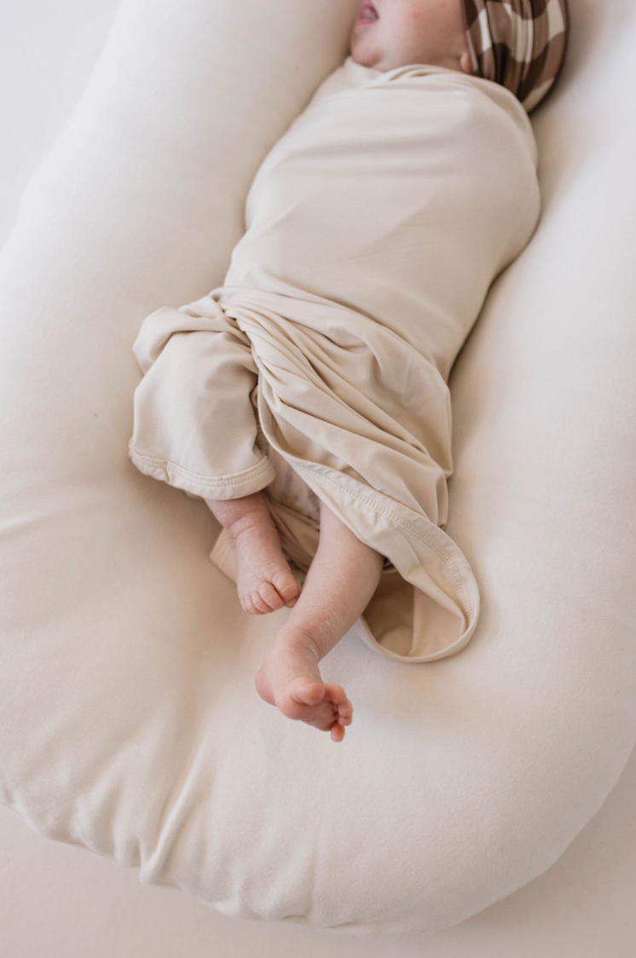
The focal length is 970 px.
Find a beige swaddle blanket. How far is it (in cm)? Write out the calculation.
Pixel: (349, 334)
Edges: (302, 569), (407, 66)
Size in the image = √((407 − 302)² + (569 − 66)²) = 514 px
True size ≈ 36.0 cm
Distance from the camera = focal length × true size / size in the image = 970 × 36.0 / 514 = 67.9 cm
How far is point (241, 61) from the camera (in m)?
0.83
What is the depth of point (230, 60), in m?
0.82
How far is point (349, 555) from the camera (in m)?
0.61
